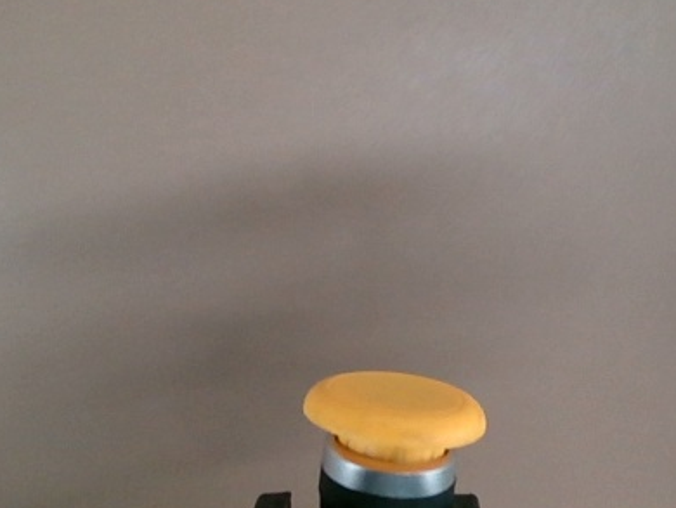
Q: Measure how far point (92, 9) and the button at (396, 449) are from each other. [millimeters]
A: 298 mm
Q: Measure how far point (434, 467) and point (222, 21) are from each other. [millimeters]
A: 273 mm
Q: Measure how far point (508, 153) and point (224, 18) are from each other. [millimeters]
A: 157 mm
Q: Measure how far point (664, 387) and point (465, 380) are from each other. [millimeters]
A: 112 mm
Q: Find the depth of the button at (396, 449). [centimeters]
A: 13 cm
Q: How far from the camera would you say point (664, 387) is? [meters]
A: 0.35 m
